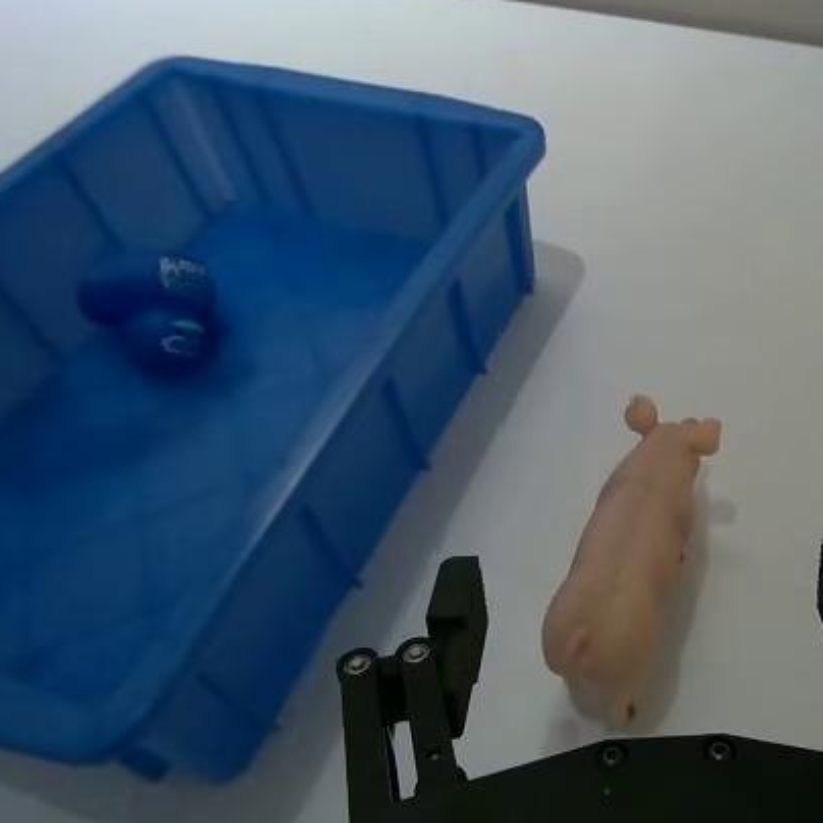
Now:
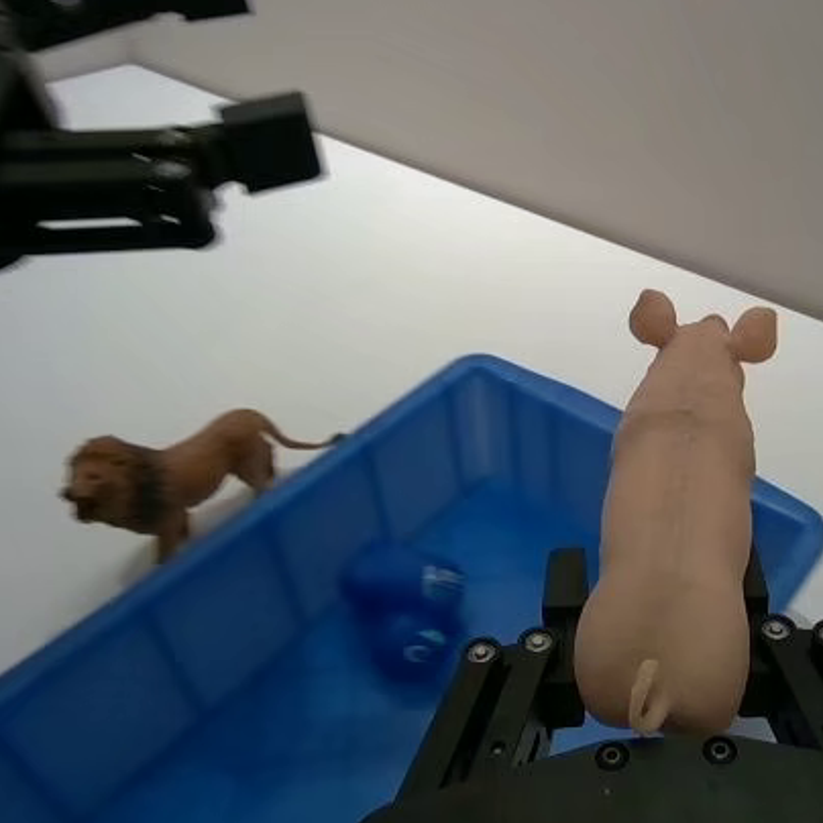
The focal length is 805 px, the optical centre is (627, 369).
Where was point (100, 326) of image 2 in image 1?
out of view
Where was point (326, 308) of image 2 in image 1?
[23, 87]
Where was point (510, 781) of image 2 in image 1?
on the gripper
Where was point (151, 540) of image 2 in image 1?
out of view
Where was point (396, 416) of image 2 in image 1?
[88, 124]
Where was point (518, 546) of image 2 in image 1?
[276, 250]
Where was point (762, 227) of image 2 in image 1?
out of view
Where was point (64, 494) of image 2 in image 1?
out of view
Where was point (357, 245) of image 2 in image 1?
[45, 20]
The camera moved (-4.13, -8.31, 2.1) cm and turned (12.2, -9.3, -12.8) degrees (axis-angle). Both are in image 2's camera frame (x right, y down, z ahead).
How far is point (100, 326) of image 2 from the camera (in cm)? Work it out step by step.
In image 1: out of view, so can't triangulate
Depth by eye ≈ 49.7 cm
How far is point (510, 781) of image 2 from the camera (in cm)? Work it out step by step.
In image 1: it moves with the camera, so can't triangulate
Depth by eye ≈ 10.9 cm
